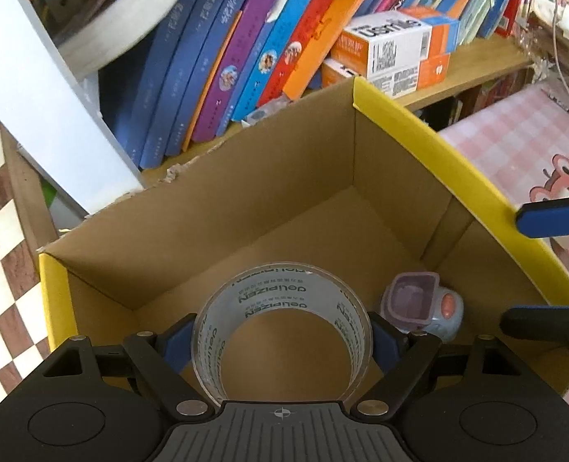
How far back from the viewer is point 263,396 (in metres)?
0.202

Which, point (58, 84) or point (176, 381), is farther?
point (58, 84)

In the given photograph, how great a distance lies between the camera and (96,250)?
17.0 cm

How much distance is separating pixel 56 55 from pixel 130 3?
0.056 metres

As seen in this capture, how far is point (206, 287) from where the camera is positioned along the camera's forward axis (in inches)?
9.76

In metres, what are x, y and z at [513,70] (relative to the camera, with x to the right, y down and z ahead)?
(0.352, -0.252, 0.329)

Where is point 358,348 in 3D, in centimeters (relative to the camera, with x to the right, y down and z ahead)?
(3.4, 5.3, 13.0)

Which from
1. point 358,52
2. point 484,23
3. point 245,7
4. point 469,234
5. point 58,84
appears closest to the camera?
point 58,84

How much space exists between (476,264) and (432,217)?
43mm

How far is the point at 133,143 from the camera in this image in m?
0.238

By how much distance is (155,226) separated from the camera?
186 millimetres

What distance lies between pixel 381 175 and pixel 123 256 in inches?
7.61

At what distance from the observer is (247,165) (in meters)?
0.192

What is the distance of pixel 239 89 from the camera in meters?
0.253

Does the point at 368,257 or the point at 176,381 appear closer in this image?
the point at 176,381

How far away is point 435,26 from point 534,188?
20.1 centimetres

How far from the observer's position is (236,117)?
27.4 cm
